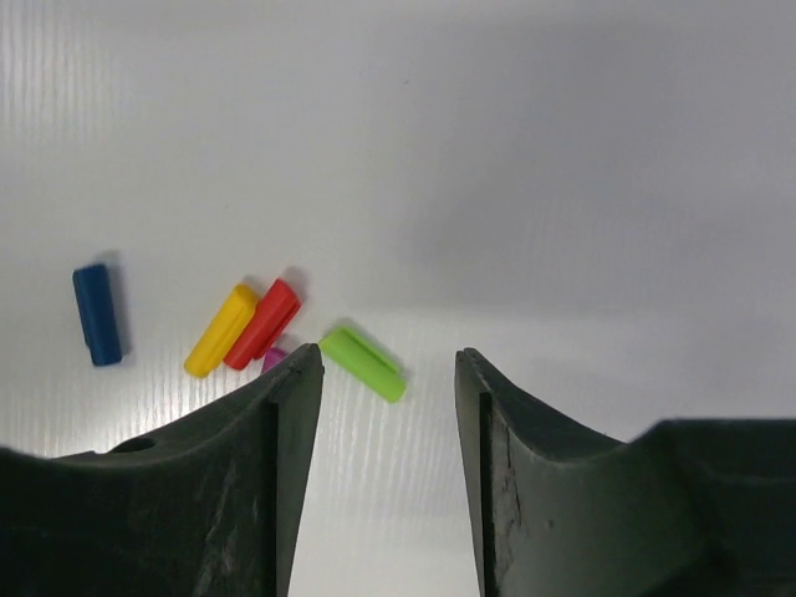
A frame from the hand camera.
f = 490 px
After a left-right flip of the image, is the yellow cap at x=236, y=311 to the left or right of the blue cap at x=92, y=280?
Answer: Left
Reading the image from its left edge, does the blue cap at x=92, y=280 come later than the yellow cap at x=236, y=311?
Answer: No
